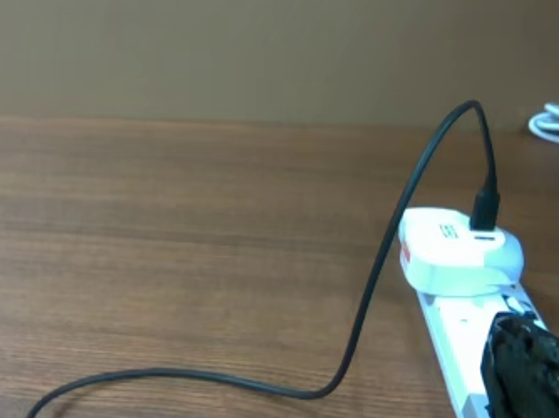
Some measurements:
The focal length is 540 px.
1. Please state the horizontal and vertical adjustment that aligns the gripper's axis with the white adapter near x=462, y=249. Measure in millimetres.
right by 145 and down by 130
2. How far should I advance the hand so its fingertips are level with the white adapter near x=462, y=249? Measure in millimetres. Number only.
203
